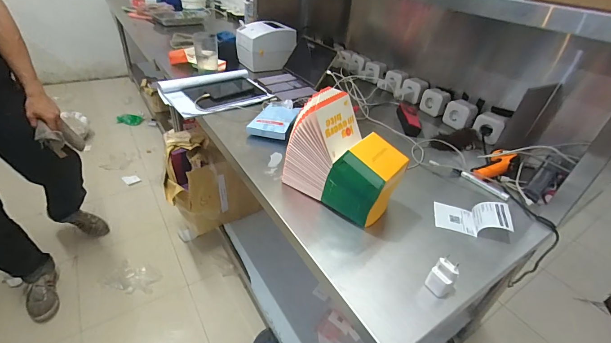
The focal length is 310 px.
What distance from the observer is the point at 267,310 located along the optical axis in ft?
3.67

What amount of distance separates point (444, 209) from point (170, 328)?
113.6 centimetres

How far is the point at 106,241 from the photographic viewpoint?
1494 mm

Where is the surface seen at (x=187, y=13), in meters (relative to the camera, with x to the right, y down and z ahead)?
(-0.799, -1.068, 2.033)

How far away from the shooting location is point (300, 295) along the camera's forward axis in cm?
116.8

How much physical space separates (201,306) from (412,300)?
105.0 cm

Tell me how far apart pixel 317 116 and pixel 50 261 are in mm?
1433

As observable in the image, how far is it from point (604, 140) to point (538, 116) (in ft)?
1.24

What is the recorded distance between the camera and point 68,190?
1.34m

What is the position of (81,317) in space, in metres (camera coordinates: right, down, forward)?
(-0.882, 0.573, 1.213)

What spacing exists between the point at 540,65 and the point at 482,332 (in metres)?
1.10

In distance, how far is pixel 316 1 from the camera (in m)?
1.65

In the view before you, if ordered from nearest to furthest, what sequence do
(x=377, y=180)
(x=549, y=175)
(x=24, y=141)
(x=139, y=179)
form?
(x=377, y=180) < (x=549, y=175) < (x=24, y=141) < (x=139, y=179)

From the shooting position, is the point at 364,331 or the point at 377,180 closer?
the point at 364,331

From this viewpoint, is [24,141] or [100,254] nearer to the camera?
[24,141]

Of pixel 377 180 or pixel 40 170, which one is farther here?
pixel 40 170

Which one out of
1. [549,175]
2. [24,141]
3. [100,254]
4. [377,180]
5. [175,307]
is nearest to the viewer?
[377,180]

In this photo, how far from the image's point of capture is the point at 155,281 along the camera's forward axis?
1361 millimetres

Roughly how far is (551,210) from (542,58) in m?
0.67

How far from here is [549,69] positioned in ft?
3.34

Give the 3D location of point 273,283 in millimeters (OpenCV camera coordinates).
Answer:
(-130, 452, 1244)

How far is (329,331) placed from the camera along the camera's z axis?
1061 mm

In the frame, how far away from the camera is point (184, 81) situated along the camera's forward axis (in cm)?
107.8
